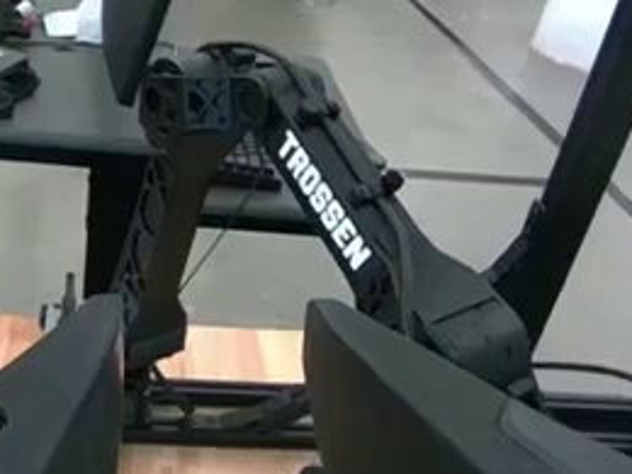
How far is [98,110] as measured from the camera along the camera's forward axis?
998 mm

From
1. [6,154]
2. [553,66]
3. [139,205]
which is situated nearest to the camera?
[139,205]

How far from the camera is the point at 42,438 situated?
6.4 centimetres

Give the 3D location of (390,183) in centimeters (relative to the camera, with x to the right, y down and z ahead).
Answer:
(4.1, -3.2, 48.6)

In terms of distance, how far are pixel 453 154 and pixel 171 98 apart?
284.8 cm

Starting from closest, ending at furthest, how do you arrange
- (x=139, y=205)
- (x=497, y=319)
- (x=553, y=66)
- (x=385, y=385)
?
(x=385, y=385) → (x=497, y=319) → (x=139, y=205) → (x=553, y=66)

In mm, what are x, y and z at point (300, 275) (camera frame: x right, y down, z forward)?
(-55, 111, 2336)

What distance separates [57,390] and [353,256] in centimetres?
40.2

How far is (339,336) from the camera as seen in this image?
95mm

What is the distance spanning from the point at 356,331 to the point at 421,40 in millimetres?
4508

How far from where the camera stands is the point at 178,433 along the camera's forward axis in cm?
77.7

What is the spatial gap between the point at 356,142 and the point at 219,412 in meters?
0.412

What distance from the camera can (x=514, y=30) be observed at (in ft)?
15.977

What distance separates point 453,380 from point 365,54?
162.90 inches

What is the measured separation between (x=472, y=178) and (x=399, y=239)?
2758 millimetres

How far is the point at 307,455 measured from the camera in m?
0.819

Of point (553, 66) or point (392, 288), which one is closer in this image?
point (392, 288)

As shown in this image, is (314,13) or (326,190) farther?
(314,13)

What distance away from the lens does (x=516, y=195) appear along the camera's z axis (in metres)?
3.116

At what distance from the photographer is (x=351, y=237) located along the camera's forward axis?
0.474 m

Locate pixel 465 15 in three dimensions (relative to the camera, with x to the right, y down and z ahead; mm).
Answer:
(872, -1336, 4957)

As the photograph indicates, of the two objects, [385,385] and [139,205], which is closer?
[385,385]

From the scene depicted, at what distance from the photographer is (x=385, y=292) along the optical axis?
456 millimetres
